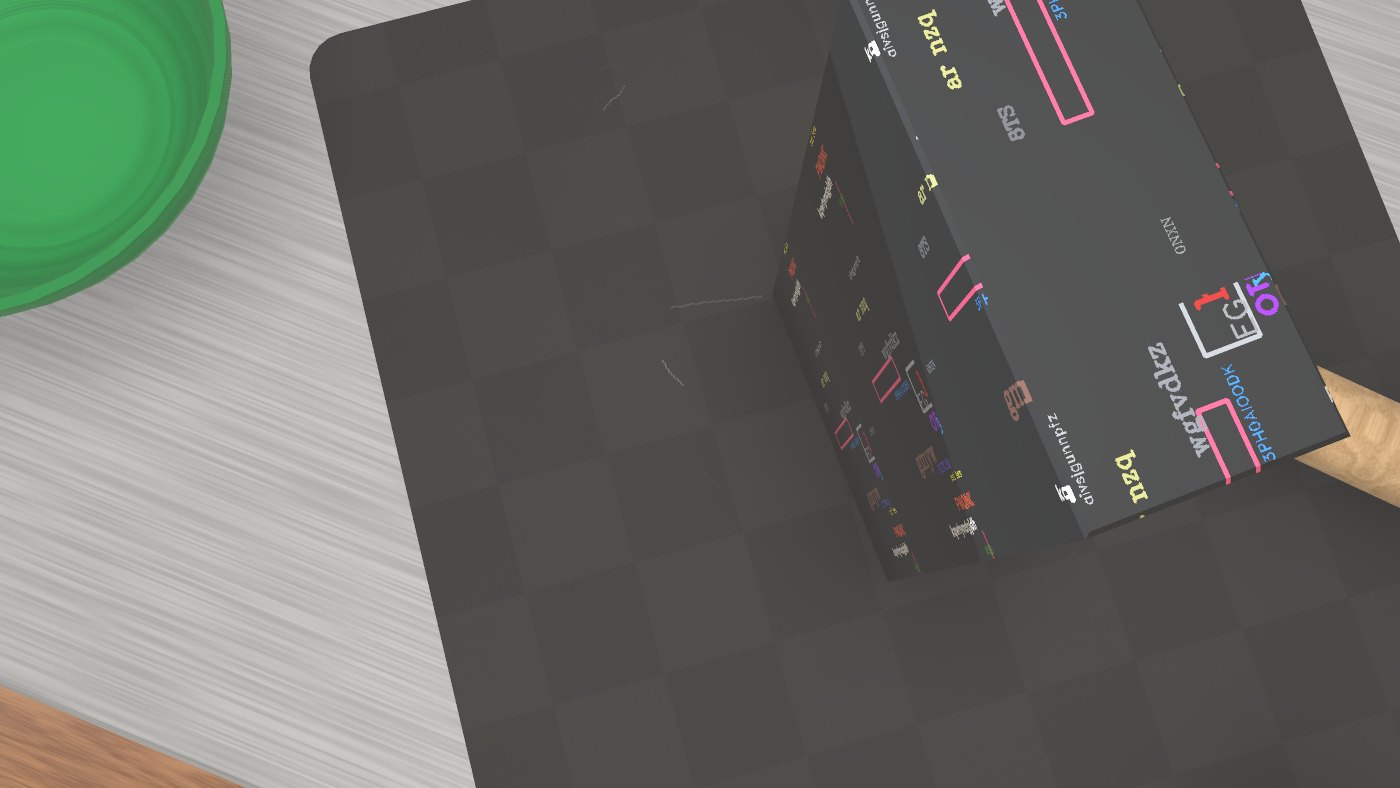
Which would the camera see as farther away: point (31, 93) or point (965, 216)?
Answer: Point (31, 93).
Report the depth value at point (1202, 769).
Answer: Around 31.5 cm.
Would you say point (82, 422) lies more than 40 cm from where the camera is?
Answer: Nope.
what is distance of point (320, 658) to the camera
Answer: Around 32.0 cm.
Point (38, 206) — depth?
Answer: Around 33.9 cm.
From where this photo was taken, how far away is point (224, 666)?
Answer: Around 31.9 cm.
